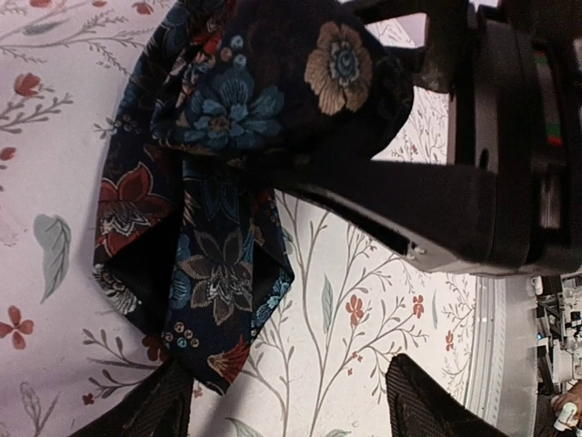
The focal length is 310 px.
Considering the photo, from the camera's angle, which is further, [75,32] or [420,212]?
[75,32]

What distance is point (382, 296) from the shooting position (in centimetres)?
17.9

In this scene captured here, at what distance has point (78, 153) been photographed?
0.093 metres

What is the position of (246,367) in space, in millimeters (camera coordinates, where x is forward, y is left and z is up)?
(111, 16, -60)

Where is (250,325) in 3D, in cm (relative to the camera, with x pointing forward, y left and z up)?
(10.4, 1.3, -3.9)

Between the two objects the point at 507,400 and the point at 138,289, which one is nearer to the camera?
the point at 138,289

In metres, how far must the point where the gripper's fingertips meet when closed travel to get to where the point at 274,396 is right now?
0.032

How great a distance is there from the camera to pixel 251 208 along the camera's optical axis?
115mm

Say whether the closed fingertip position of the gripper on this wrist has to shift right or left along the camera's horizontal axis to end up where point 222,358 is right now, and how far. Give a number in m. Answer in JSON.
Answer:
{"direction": "left", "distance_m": 0.021}

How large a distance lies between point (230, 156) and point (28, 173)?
0.072 metres

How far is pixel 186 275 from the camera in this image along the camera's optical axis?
0.089 meters

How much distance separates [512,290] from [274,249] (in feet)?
1.670

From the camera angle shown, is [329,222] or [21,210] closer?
[21,210]

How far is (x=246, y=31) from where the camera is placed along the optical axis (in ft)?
0.207

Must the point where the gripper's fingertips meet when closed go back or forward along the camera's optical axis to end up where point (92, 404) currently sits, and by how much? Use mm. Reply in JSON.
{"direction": "back", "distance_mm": 22}

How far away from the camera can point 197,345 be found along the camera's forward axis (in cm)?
8.6

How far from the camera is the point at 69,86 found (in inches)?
3.75

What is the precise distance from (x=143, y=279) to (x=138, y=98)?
0.224ft

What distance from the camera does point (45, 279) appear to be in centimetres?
7.6

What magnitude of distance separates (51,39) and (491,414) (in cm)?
49.5

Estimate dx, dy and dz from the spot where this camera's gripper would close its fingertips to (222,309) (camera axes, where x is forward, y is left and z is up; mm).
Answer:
(1, 21, 21)

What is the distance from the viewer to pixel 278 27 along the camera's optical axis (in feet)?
0.208

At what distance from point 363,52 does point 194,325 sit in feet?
0.305

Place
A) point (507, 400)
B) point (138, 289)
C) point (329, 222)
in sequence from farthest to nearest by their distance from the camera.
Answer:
point (507, 400) → point (329, 222) → point (138, 289)

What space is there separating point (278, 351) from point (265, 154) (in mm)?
83

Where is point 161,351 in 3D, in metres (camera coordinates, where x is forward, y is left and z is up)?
(0.093, 0.043, -0.047)

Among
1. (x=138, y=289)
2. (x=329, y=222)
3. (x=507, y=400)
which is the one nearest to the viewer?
(x=138, y=289)
